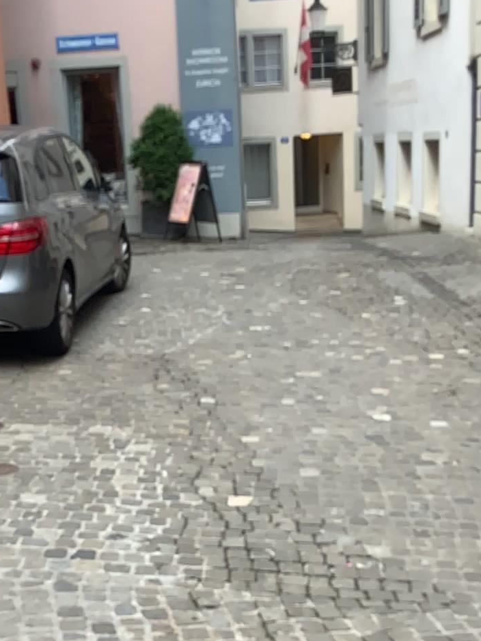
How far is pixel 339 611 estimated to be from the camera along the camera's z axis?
3743 mm

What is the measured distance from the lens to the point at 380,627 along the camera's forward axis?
3.64m

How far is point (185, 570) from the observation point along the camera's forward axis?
4.01 meters

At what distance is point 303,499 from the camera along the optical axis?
190 inches
